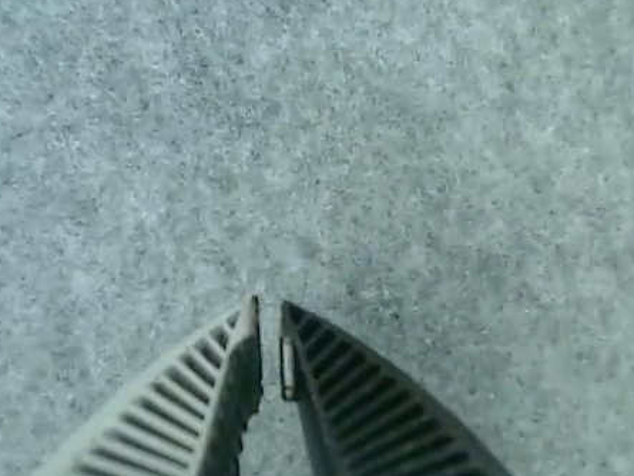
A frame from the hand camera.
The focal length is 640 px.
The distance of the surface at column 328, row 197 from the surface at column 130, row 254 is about fifty-nine millimetres.
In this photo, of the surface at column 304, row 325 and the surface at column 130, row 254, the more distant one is the surface at column 130, row 254.
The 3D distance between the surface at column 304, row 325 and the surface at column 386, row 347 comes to eighty-three millimetres.
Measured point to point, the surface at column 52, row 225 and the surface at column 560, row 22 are one hundred seventy-one millimetres apart.
